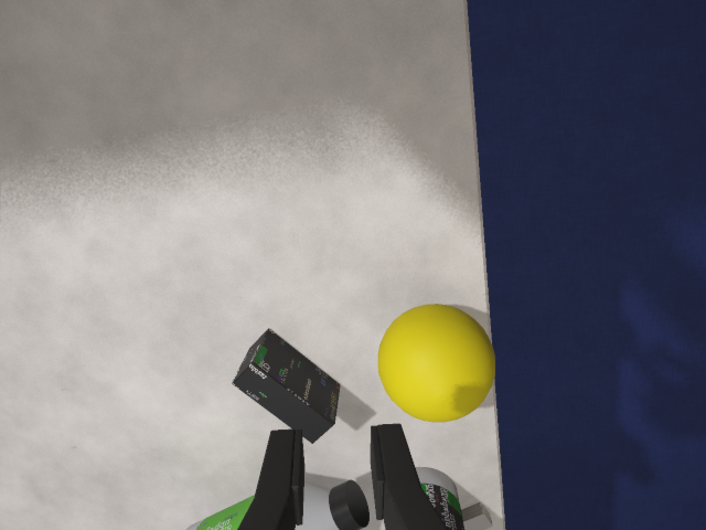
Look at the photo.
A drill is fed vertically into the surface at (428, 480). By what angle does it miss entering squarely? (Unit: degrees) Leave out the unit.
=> 89
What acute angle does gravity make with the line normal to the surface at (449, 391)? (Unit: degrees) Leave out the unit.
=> 9
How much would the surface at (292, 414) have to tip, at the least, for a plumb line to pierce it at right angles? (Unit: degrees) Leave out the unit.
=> 0
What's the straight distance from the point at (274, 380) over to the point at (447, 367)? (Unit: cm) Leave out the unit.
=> 10.0
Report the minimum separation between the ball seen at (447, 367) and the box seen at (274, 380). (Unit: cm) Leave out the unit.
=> 3.8
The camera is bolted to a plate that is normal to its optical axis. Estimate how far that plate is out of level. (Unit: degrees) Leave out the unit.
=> 21
